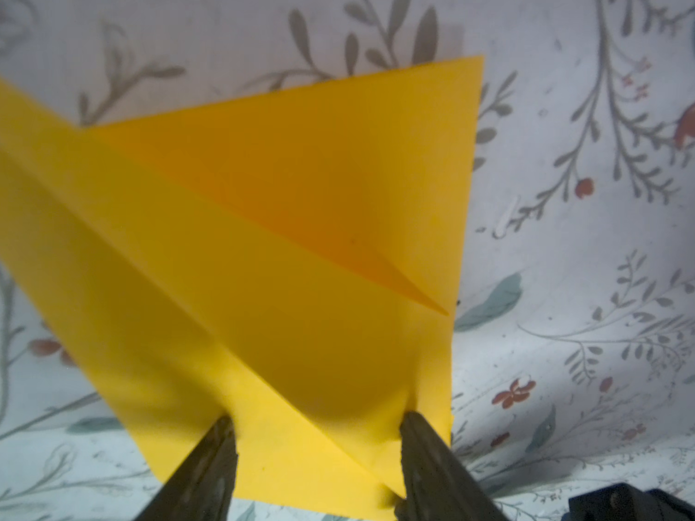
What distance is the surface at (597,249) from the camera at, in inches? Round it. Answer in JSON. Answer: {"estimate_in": 4}
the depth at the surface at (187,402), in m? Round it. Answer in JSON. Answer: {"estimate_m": 0.08}
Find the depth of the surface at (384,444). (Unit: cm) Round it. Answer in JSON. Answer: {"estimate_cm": 11}
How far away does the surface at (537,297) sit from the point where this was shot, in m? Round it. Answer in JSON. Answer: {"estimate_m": 0.10}
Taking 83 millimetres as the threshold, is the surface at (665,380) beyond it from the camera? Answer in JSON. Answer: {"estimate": true}
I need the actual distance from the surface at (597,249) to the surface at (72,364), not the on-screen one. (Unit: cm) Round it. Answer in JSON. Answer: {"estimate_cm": 15}
